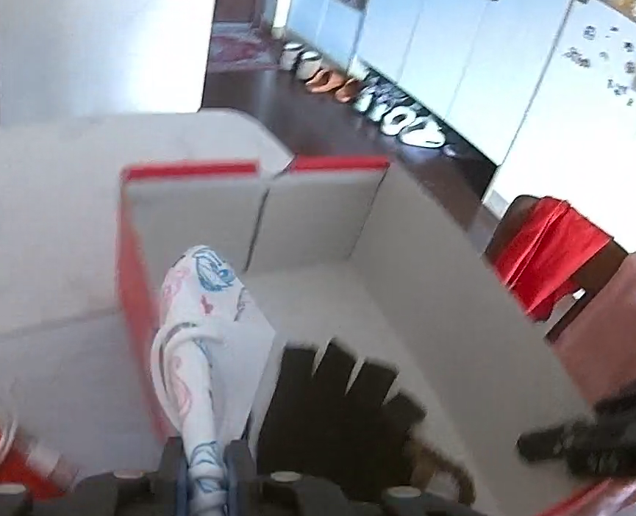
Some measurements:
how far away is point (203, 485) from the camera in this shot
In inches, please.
Approximately 4.6 in.
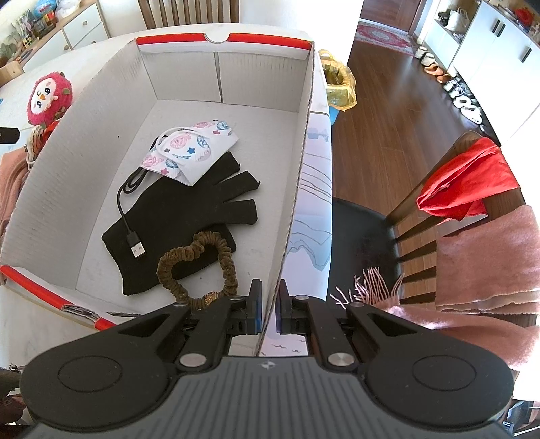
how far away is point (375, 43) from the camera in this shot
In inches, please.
Approximately 66.9 in.
